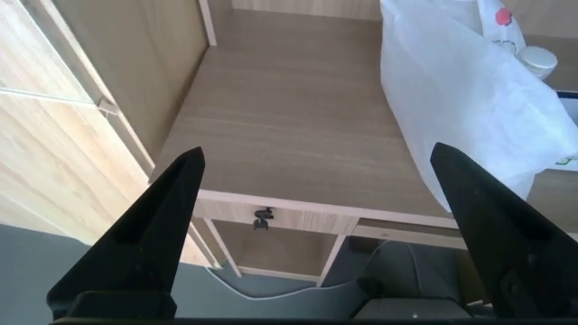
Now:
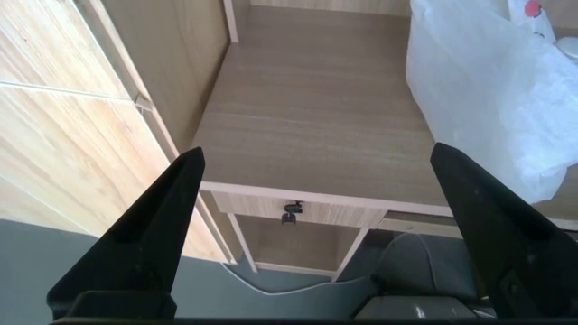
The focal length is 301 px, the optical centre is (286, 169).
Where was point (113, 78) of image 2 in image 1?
[73, 82]
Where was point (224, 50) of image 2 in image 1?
[202, 53]
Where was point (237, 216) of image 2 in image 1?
[213, 221]
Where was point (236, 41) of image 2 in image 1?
[214, 44]
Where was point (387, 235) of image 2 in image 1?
[374, 240]
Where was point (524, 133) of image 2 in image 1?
[486, 142]
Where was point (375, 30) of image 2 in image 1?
[355, 35]
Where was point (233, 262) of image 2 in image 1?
[217, 266]
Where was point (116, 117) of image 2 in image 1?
[81, 121]
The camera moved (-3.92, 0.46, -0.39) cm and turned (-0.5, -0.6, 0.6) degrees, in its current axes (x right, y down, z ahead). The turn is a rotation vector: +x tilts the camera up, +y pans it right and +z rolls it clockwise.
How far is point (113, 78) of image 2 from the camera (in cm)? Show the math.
Match in image 1: (73, 82)
Lens distortion: small
Without the rotation = (73, 82) rotated by (0.5, 0.6, -0.6) degrees = (76, 82)
Disparity in x = 76 - 113 = -37 px
Pixels from centre = 76 - 286 = -210 px
Depth = (focal length * move right - pixels from centre * move ahead) / disparity = (301 * (-3.92) - (-210) * (-0.39)) / (-37) = (-1179.92 - 81.9) / (-37) = -1261.82 / (-37) = 34.1 cm
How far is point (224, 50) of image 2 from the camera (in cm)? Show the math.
Match in image 1: (202, 53)
Lens distortion: small
Without the rotation = (202, 53) rotated by (0.5, 0.6, -0.6) degrees = (204, 51)
Disparity in x = 204 - 224 = -20 px
Pixels from centre = 204 - 286 = -82 px
Depth = (focal length * move right - pixels from centre * move ahead) / disparity = (301 * (-3.92) - (-82) * (-0.39)) / (-20) = (-1179.92 - 31.98) / (-20) = -1211.9 / (-20) = 60.6 cm
